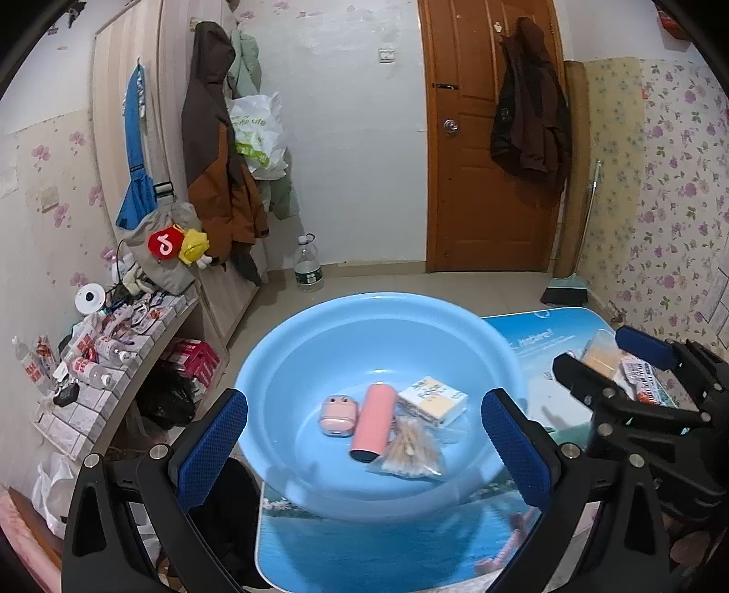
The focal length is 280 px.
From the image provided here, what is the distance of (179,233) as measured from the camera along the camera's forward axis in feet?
2.427

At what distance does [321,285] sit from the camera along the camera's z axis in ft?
5.414

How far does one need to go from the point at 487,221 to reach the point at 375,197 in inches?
27.05

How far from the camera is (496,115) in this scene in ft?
3.662

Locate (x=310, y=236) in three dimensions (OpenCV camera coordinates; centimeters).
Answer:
(-29.5, -40.1, 150.7)

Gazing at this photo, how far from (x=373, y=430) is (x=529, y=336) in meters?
0.302

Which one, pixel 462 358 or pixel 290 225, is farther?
pixel 290 225

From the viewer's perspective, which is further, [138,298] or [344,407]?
[138,298]

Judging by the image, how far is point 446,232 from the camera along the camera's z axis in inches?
62.04

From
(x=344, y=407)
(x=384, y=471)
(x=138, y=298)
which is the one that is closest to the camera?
(x=384, y=471)

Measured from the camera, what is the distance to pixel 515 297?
4.786 feet

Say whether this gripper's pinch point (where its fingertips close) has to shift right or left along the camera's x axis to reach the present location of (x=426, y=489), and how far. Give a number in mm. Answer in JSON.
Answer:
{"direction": "right", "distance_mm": 59}

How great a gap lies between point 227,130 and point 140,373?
2.650 feet

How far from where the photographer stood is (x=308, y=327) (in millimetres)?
314

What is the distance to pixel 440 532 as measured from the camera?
183 millimetres

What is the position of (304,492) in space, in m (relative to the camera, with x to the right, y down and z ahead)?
(-0.038, 0.116, 0.147)

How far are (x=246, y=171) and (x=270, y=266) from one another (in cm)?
89.2

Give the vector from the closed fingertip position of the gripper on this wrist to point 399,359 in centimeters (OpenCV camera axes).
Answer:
(4.5, 2.8, 21.0)

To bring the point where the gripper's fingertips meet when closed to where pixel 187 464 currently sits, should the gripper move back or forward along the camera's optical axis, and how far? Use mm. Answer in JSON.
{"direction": "back", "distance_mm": 70}

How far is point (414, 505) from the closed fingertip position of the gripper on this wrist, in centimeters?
8.8

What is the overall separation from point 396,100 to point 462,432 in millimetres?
1508

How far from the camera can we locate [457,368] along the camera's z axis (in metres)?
0.298

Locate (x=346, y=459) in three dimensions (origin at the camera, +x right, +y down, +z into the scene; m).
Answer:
(-0.017, 0.152, 0.256)

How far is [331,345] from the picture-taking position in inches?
12.88

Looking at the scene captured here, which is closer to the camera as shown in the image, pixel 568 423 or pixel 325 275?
pixel 568 423

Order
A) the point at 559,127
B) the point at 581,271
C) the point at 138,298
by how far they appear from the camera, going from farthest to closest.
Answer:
the point at 581,271 → the point at 559,127 → the point at 138,298

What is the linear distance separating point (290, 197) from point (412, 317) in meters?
1.179
